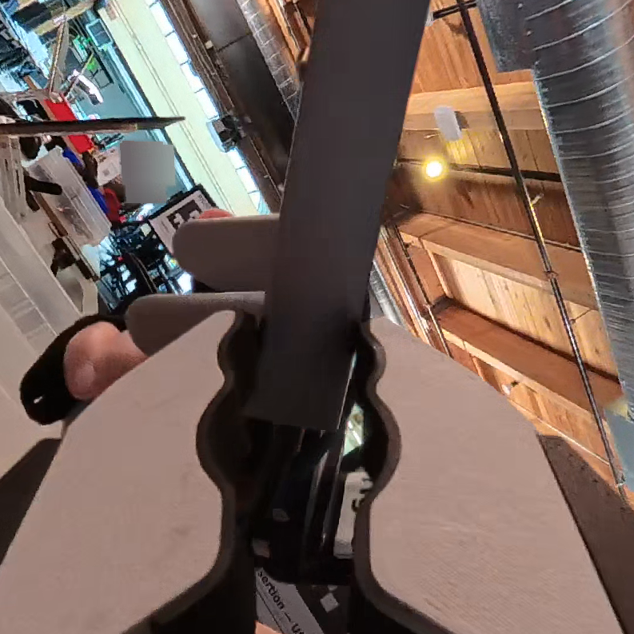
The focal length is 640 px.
real distance point (56, 507) to point (301, 624): 34.0 inches.
distance from point (19, 580) to point (620, 127): 116.0 inches.
point (520, 17) to point (319, 202) dist: 115.2 inches.
point (19, 580) z distance from camera: 2.8 inches.
farthest of point (520, 17) and point (319, 202): Point (520, 17).
